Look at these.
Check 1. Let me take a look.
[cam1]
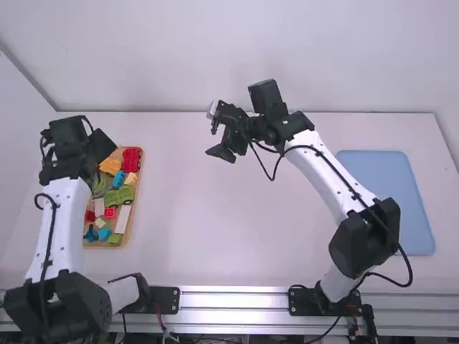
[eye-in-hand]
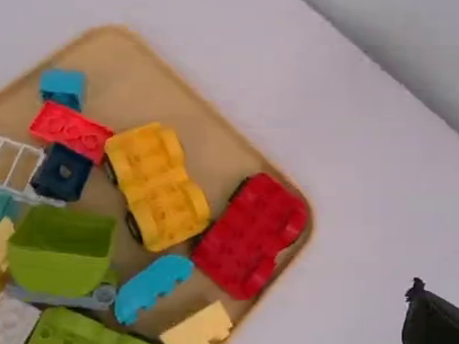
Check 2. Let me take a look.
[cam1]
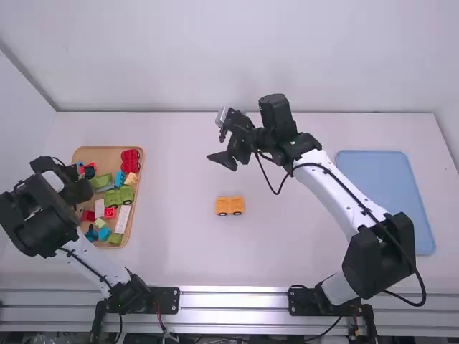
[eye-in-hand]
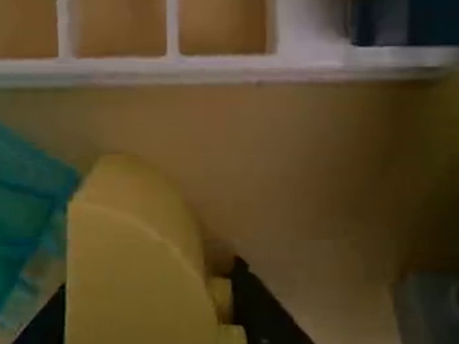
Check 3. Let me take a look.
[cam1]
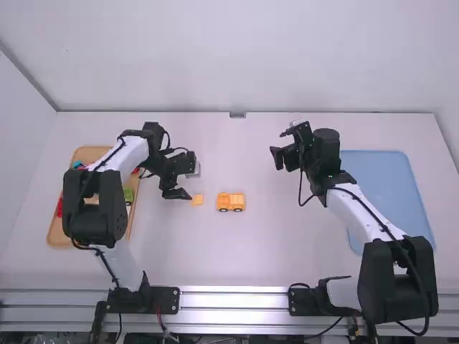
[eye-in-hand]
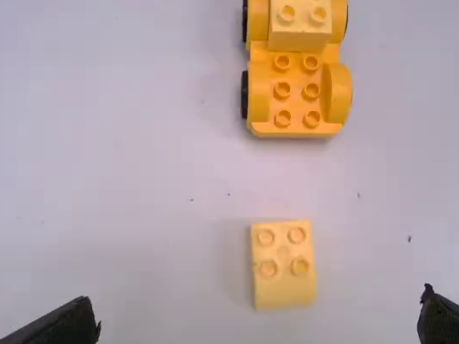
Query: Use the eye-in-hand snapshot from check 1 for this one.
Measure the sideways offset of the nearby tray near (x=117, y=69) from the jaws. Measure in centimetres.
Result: Approximately 7.0 centimeters left.
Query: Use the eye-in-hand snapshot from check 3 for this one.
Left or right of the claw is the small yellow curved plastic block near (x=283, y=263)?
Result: I'm going with right.
